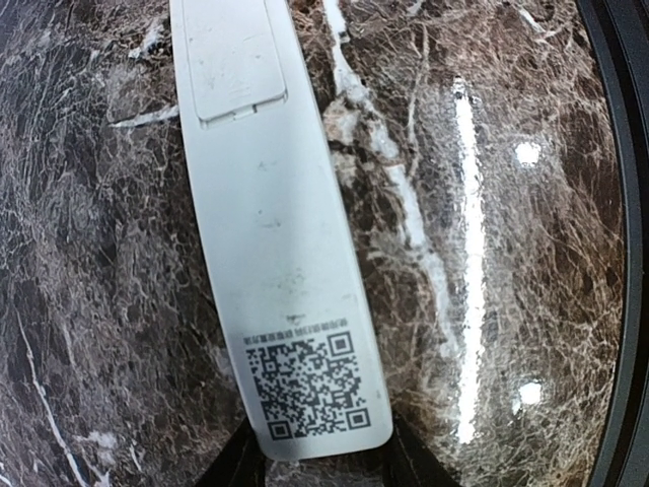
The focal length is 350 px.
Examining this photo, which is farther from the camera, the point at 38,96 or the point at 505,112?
the point at 38,96

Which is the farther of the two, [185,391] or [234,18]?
[185,391]

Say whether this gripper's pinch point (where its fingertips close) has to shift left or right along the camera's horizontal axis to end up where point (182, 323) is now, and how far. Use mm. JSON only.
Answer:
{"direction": "left", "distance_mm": 45}

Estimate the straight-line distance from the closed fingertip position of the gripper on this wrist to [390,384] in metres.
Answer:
0.024

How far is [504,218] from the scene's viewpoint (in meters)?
0.092

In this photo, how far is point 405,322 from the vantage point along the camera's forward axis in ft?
0.313

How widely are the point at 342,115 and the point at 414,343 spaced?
0.230 ft

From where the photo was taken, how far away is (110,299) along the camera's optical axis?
108mm

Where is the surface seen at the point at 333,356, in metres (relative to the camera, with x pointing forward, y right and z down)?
(0.077, 0.004, 0.026)

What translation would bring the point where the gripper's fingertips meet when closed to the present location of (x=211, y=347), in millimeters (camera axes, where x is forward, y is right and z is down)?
(10, -35, -22)

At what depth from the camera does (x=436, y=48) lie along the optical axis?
0.095 meters

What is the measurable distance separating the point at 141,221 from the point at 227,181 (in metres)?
0.047

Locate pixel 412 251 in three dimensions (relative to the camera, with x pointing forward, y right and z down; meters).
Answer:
(0.095, 0.027, 0.002)

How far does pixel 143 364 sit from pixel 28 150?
0.110m

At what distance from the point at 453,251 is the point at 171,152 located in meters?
0.093

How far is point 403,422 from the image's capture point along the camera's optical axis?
0.089 meters

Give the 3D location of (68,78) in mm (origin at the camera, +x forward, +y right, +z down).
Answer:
(114, -109, -73)

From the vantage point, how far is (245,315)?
0.261 feet

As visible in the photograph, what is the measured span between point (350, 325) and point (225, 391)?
0.173 ft

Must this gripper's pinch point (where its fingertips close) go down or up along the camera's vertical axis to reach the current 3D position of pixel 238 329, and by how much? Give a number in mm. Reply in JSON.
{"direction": "up", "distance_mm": 34}

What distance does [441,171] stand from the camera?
9.5 centimetres

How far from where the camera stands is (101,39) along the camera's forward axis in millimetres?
113

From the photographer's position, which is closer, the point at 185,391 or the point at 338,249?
the point at 338,249

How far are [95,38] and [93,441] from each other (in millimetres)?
174

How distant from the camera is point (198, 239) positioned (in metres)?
0.104
